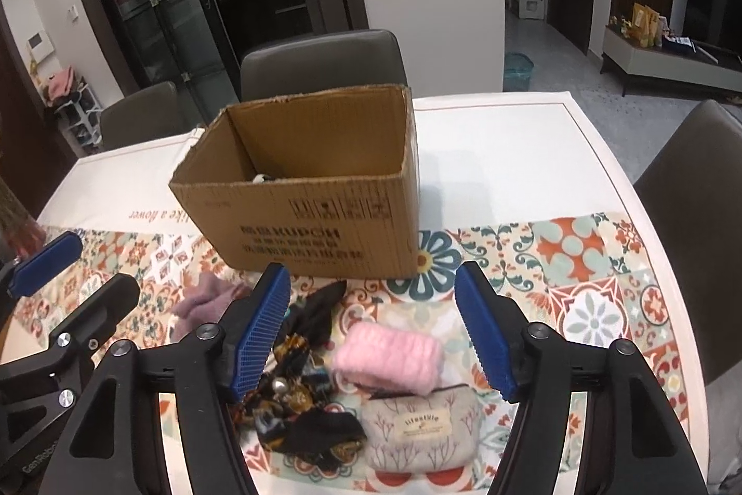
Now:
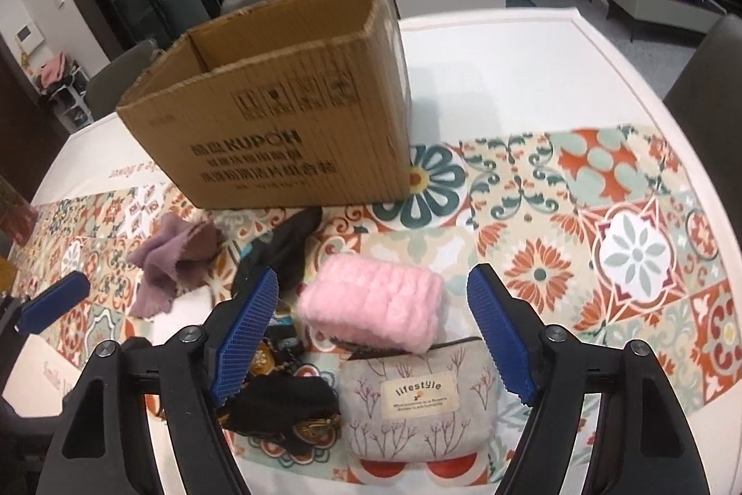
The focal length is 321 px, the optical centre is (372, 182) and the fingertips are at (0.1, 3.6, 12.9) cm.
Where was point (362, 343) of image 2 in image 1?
[380, 387]
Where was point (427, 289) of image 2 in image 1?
[431, 351]
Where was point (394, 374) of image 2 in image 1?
[404, 409]
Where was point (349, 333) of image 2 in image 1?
[372, 381]
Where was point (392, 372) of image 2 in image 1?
[402, 408]
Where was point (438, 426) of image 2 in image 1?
[437, 446]
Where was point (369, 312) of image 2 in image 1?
[390, 367]
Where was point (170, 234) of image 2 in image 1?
[212, 293]
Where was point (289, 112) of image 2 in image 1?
[335, 218]
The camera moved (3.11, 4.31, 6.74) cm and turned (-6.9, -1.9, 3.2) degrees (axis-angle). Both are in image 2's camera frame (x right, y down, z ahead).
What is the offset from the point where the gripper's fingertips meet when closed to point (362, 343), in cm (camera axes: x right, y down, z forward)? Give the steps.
In image 1: (380, 387)
Lens distortion: too large to triangulate
Estimated depth ≈ 19.5 cm
Right of the camera ≈ -0.6 cm
Down from the camera ≈ 10.7 cm
Offset = (right, down, depth) − fingertips = (-0.6, 10.7, 19.5) − (0.1, 3.6, 12.9) = (-0.7, 7.1, 6.6) cm
Between the fingers? no
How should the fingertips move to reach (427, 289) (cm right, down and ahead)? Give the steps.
In image 1: (431, 351)
Lens distortion: too large to triangulate
Estimated depth ≈ 18.4 cm
Right of the camera ≈ 3.4 cm
Down from the camera ≈ 6.4 cm
Offset = (right, down, depth) − fingertips = (3.4, 6.4, 18.4) − (0.1, 3.6, 12.9) = (3.3, 2.8, 5.5) cm
Between the fingers? no
